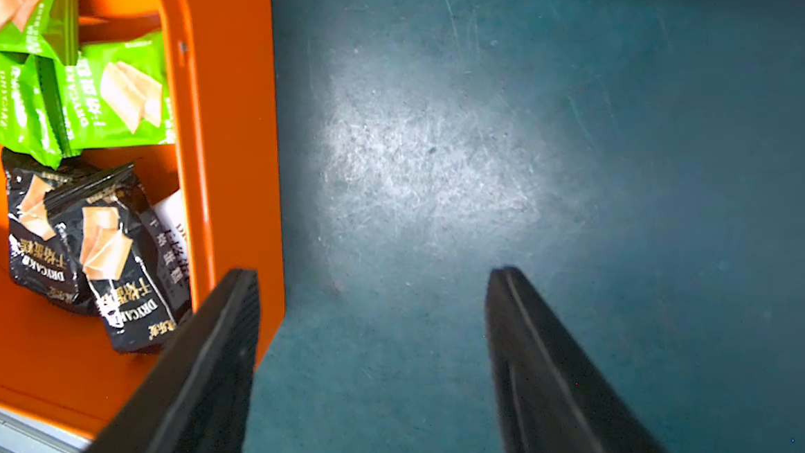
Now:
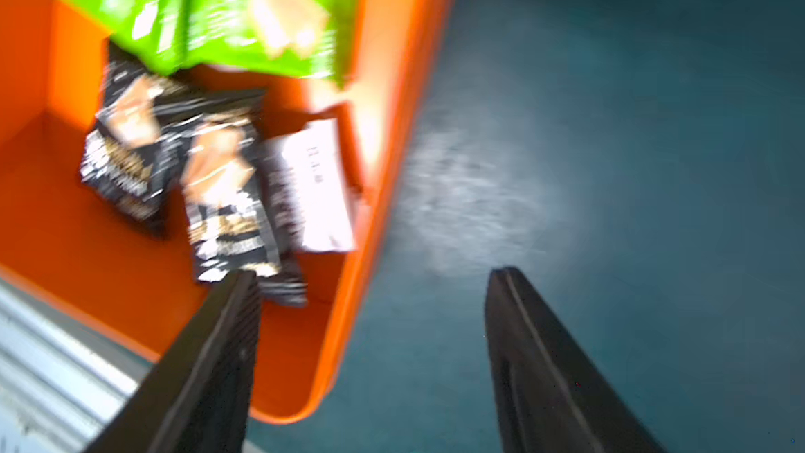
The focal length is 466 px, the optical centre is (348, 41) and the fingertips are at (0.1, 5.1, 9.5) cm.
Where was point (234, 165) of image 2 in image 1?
[118, 238]
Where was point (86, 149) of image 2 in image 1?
[11, 250]
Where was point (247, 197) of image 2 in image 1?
[137, 264]
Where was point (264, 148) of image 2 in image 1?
[149, 214]
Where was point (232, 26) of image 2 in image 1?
[95, 112]
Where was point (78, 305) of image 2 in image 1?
[34, 396]
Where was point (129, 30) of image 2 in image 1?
[15, 136]
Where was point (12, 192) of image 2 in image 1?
out of view
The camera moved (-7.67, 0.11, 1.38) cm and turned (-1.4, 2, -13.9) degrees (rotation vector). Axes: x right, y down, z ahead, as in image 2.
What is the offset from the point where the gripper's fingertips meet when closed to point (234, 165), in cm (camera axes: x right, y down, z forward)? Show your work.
Same point in image 1: (118, 238)
Lens distortion: small
With the camera's turn undone = (118, 238) rotated by (1.4, -2, 13.9) degrees = (60, 165)
Disparity in x = 60 − 234 = -174 px
Pixels from centre = 60 − 348 = -288 px
Depth = (focal length × move right − pixels from centre × move ahead) ÷ disparity = (466 × (-7.67) − (-288) × 1.38) ÷ (-174) = (-3574.22 − (-397.44)) ÷ (-174) = -3176.78 ÷ (-174) = 18.3 cm
Right of the camera ≈ -4.5 cm
Down from the camera ≈ 4.5 cm
Offset = (right, down, depth) − fingertips = (-4.5, 4.5, 18.3) − (0.1, 5.1, 9.5) = (-4.6, -0.6, 8.8) cm
Between the fingers? no
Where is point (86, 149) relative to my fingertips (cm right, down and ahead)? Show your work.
Same point in image 1: (11, 250)
Lens distortion: small
With the camera's turn undone = (11, 250) rotated by (1.4, -2, 13.9) degrees = (-52, 152)
Disparity in x = -52 − 86 = -138 px
Pixels from centre = -52 − 348 = -400 px
Depth = (focal length × move right − pixels from centre × move ahead) ÷ disparity = (466 × (-7.67) − (-400) × 1.38) ÷ (-138) = (-3574.22 − (-552)) ÷ (-138) = -3022.22 ÷ (-138) = 21.9 cm
Right of the camera ≈ -12.4 cm
Down from the camera ≈ 4.7 cm
Offset = (right, down, depth) − fingertips = (-12.4, 4.7, 21.9) − (0.1, 5.1, 9.5) = (-12.5, -0.4, 12.4) cm
Between the fingers? no
